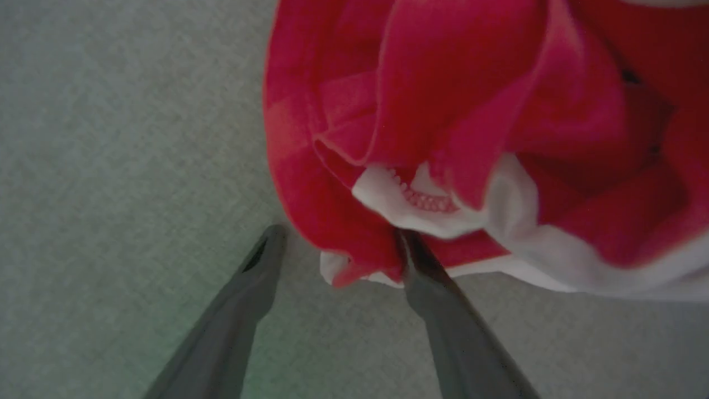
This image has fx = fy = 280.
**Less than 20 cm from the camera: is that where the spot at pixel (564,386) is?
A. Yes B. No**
A

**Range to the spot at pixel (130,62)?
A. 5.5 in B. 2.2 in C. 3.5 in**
C

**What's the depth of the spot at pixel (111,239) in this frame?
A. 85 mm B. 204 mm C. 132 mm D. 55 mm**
A

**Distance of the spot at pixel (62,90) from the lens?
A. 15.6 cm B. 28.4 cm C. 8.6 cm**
C

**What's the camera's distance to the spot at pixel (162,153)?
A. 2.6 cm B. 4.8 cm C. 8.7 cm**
C

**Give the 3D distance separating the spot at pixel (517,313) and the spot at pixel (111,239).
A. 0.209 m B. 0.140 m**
B

